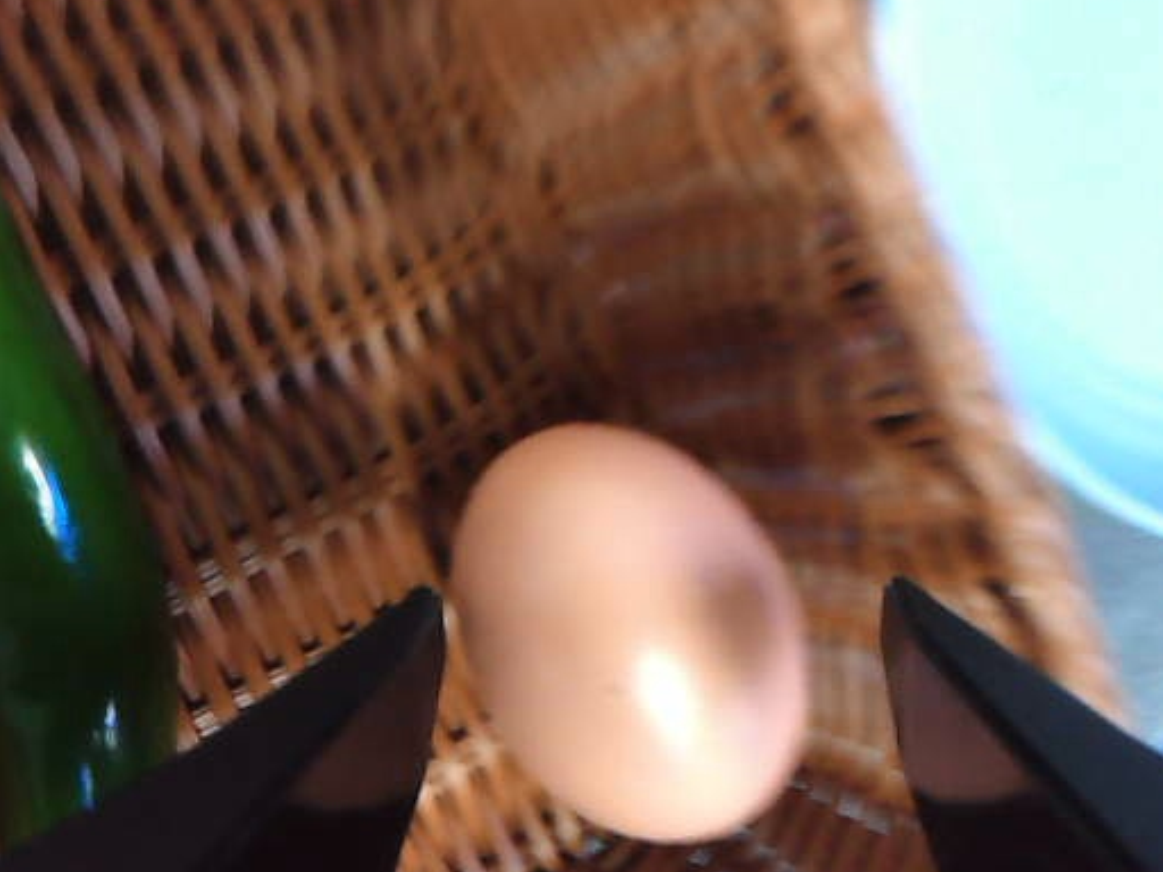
Comparing how far the egg near column 630, row 627 and the basket near column 489, row 160 are from the camera, the farther is the basket.
The egg near column 630, row 627 measures 45 millimetres across.
